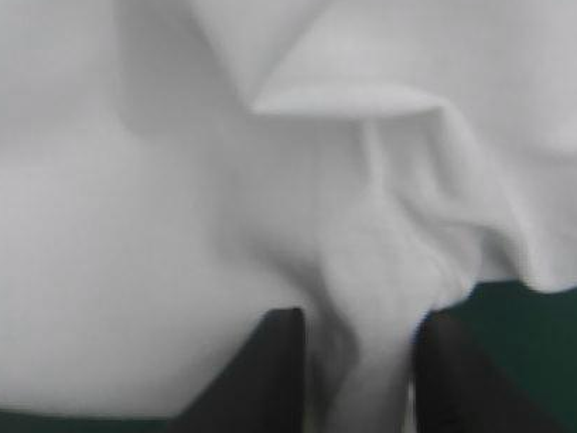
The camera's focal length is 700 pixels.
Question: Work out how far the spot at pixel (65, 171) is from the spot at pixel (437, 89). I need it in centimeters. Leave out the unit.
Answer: 6.9

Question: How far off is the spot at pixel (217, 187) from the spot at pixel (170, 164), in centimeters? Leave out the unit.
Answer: 0.9

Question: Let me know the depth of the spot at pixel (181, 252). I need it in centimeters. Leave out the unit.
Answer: 13.4

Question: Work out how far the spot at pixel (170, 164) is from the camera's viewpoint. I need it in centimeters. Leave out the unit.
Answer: 13.0

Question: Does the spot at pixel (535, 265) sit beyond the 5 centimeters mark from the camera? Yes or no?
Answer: Yes.

